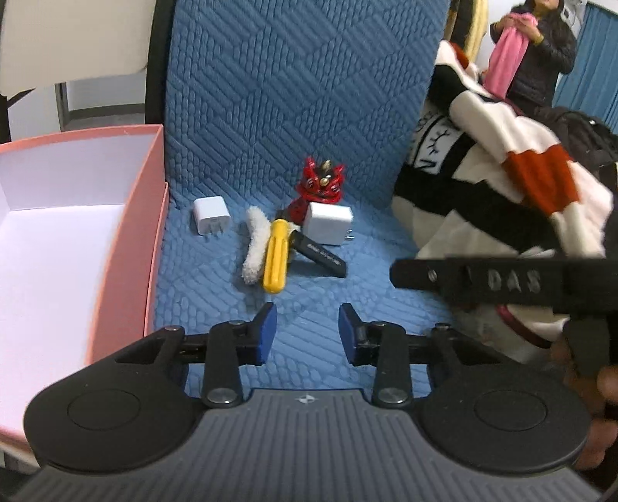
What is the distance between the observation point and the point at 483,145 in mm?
313

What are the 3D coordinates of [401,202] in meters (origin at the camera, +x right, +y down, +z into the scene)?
(0.157, -0.069, 0.463)

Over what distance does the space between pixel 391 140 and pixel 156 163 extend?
0.32m

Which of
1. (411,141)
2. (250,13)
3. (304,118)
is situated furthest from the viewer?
(411,141)

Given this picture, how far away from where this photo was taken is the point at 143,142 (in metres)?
0.30

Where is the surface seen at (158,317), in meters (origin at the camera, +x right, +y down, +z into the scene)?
(-0.145, 0.073, 0.251)

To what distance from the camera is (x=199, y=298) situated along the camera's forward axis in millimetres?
280

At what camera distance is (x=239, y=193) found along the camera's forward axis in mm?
406

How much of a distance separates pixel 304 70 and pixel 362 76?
0.08 meters

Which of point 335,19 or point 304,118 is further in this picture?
point 304,118

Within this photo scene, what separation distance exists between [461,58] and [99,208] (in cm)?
73.6

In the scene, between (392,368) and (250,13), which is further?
(250,13)

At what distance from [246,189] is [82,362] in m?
0.31

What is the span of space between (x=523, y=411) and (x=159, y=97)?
1.300 ft

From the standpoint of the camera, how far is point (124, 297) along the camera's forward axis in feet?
0.55

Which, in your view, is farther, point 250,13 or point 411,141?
point 411,141

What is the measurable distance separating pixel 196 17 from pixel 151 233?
250 millimetres

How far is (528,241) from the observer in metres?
0.25

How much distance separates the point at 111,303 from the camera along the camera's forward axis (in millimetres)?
142

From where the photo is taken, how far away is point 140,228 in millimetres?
219

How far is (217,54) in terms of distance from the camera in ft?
0.91

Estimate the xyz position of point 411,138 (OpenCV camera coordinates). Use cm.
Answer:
(16.2, -16.1, 40.5)

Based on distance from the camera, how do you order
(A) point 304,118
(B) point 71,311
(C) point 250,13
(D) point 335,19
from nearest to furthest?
(B) point 71,311
(C) point 250,13
(D) point 335,19
(A) point 304,118
